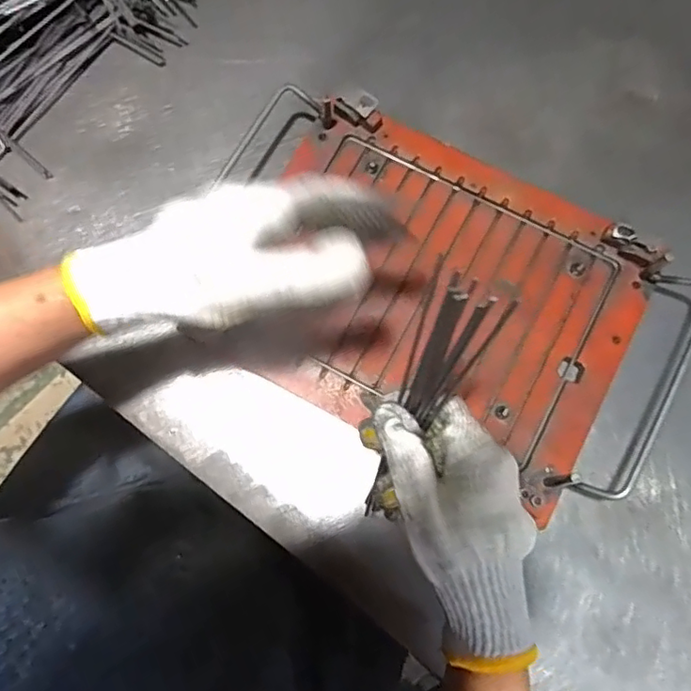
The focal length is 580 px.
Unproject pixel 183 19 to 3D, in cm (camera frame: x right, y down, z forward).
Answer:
(-14.7, -29.4, 52.6)

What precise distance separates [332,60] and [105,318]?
1.172 feet

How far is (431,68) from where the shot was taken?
1.731 ft

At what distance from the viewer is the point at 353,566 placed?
0.41 m

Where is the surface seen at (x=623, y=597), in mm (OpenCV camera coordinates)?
(196, 178, 409)

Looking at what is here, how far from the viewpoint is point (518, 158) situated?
0.48 metres

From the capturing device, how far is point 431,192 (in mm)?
475

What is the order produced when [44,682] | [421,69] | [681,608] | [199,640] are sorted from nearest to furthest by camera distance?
[44,682], [199,640], [681,608], [421,69]

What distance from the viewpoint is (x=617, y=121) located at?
50.9cm

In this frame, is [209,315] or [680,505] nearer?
[209,315]

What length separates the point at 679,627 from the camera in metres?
0.40

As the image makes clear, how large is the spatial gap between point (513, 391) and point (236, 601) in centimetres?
24.3

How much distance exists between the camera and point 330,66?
1.719ft

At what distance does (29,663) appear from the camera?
215mm

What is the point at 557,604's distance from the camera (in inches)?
16.09

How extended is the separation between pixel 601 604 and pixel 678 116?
417mm

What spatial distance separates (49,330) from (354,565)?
0.850 ft

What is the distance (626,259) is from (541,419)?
14.4 centimetres

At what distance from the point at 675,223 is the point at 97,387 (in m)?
0.49

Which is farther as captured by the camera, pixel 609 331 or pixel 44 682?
pixel 609 331

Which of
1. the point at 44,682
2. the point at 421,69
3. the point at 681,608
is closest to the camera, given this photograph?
the point at 44,682

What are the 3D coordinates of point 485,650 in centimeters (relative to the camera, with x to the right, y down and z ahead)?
(6.9, 15.0, 28.3)

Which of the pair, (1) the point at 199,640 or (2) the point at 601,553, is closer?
(1) the point at 199,640
